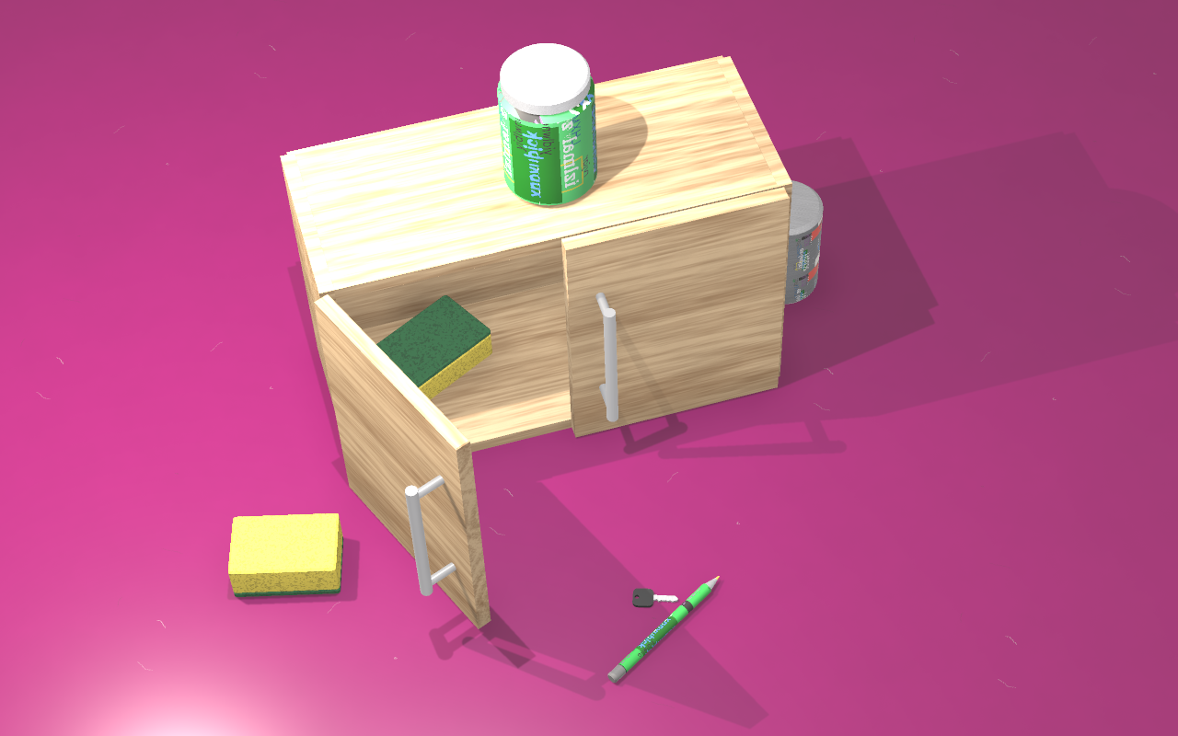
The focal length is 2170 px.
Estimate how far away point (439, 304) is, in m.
2.124
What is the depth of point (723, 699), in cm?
189.3
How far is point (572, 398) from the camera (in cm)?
203.3
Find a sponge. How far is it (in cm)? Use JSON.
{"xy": [438, 346], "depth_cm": 209.1}
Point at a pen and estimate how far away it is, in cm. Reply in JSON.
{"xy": [661, 631], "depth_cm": 192.7}
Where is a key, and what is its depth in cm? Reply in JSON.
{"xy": [649, 598], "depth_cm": 195.8}
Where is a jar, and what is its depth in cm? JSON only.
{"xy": [548, 124], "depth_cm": 181.8}
